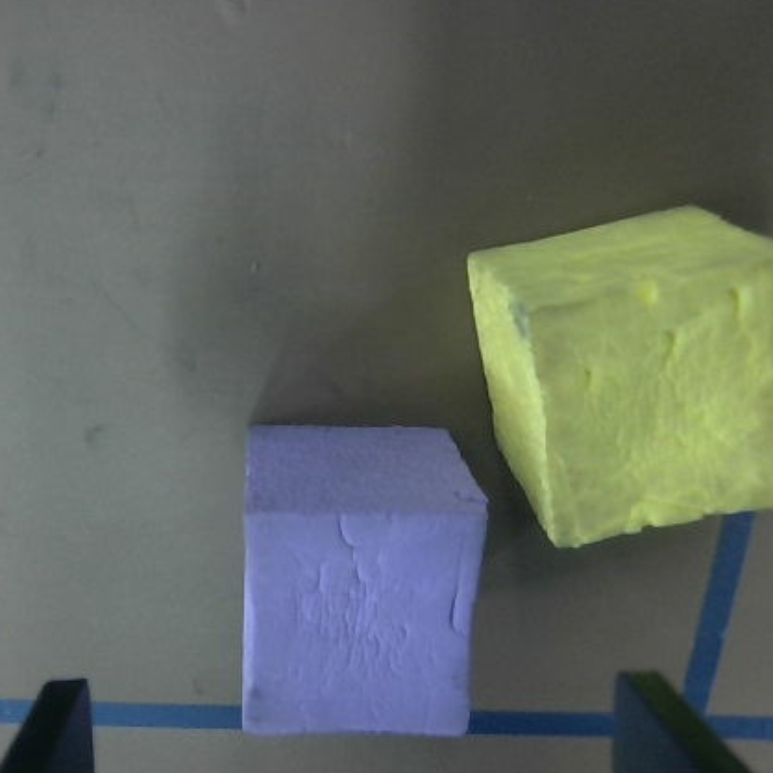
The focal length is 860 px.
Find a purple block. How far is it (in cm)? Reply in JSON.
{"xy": [365, 577], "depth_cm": 20.1}
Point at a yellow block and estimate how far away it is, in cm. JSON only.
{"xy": [642, 370], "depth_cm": 18.5}
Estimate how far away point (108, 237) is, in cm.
23.3
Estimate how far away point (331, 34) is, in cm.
21.7
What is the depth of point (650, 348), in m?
0.183
